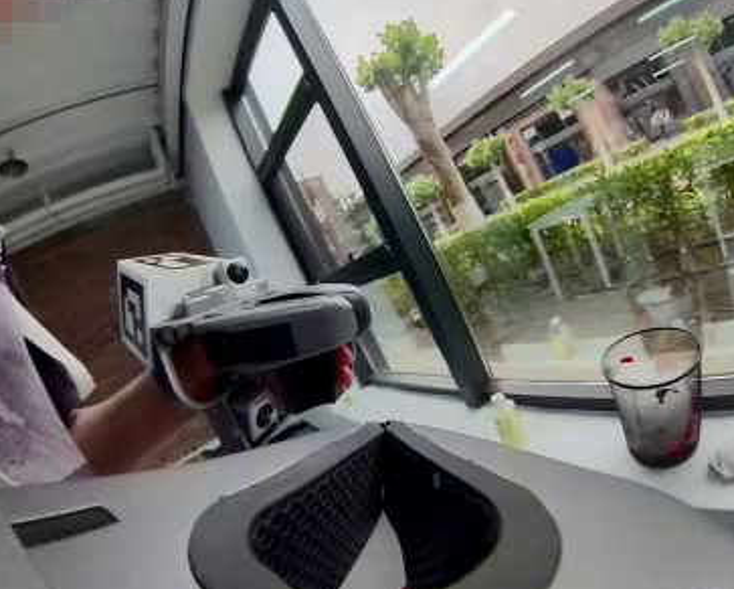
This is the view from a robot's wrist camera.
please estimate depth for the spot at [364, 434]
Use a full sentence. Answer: From where the picture was taken, the spot at [364, 434] is about 98 millimetres away.
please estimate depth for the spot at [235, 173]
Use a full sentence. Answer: From where the picture was taken, the spot at [235, 173] is about 1595 millimetres away.
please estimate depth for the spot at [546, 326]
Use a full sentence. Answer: From where the picture was taken, the spot at [546, 326] is about 904 millimetres away.
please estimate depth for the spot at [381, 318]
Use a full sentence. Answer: From where the picture was taken, the spot at [381, 318] is about 1482 millimetres away.
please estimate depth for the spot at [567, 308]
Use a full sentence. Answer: From where the picture was taken, the spot at [567, 308] is about 836 millimetres away.
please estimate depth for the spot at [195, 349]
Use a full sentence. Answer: From where the picture was taken, the spot at [195, 349] is about 172 millimetres away.
